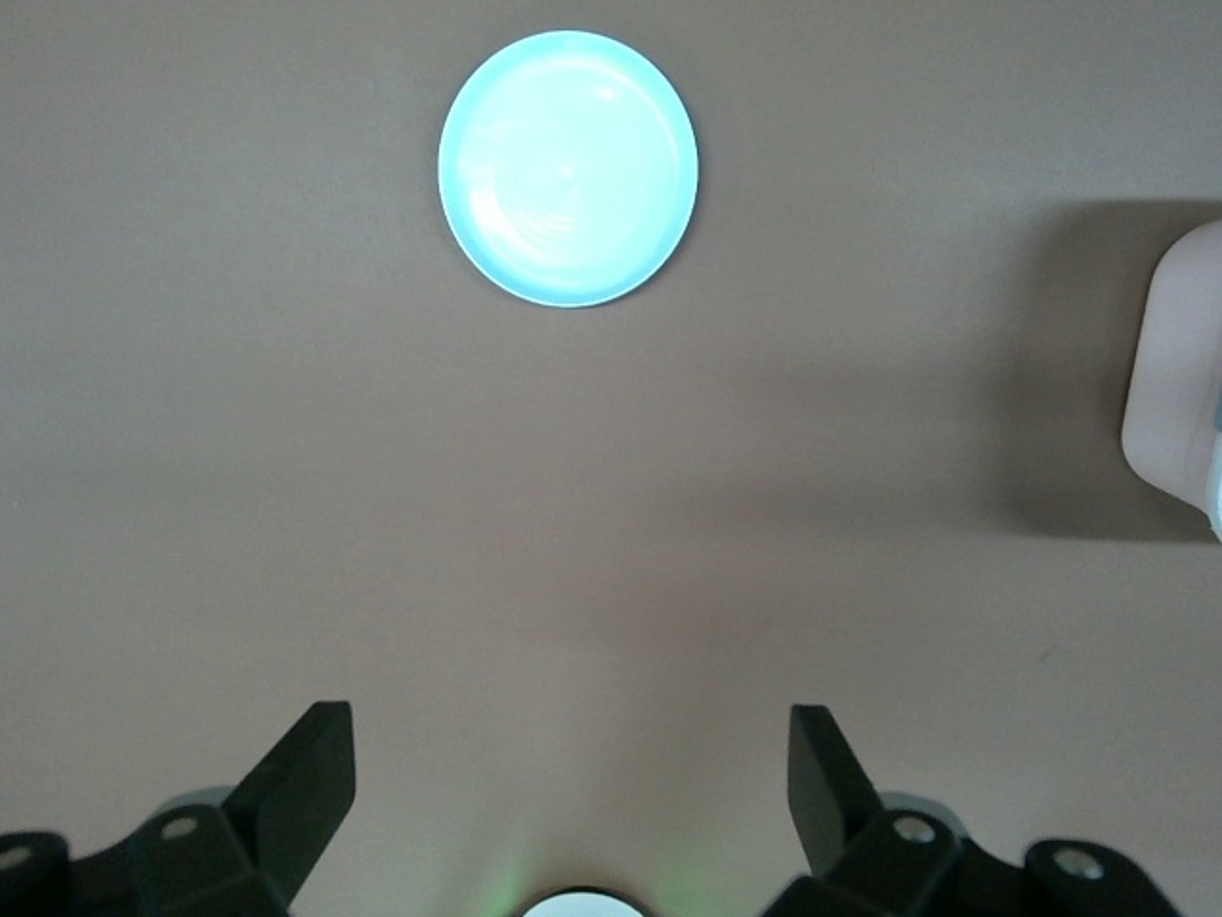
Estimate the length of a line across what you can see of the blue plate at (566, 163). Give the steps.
Physical size ≈ 18.4 cm
Edges: (440, 169), (697, 169)
Size in the image = 697 - 440 = 257 px
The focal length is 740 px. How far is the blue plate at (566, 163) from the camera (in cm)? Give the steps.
Distance = focal length × physical size / size in the image = 740 × 18.4 / 257 = 53.0 cm
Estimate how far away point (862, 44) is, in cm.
51.1
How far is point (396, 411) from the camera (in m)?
0.59
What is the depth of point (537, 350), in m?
0.57
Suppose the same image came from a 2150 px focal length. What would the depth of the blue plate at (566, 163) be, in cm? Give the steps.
Distance = focal length × physical size / size in the image = 2150 × 18.4 / 257 = 153.9 cm
